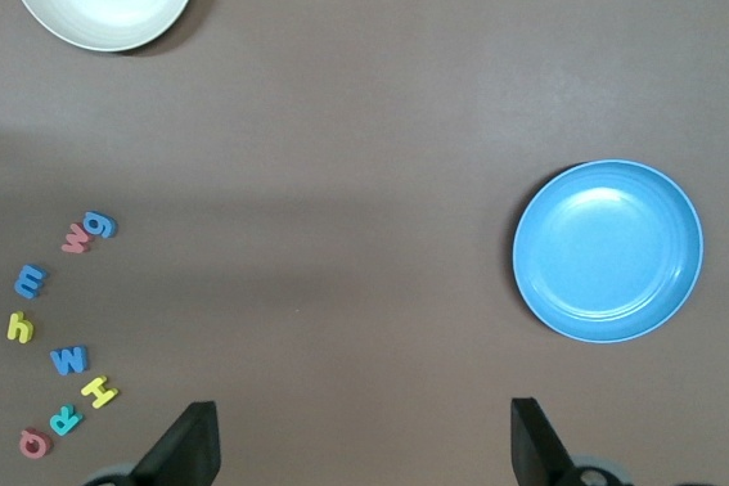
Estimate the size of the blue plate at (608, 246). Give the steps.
Actual span ≈ 19.6 cm
Edges: (513, 251), (702, 251)
Span in pixels = 702 − 513 = 189 px
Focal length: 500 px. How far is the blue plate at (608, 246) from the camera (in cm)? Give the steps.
Depth = focal length × actual span / span in pixels = 500 × 19.6 / 189 = 51.9 cm
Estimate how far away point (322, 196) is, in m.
0.549
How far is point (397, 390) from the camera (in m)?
0.578
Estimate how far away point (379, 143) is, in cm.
53.8
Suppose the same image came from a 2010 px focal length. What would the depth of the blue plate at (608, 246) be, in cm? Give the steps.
Depth = focal length × actual span / span in pixels = 2010 × 19.6 / 189 = 208.4 cm
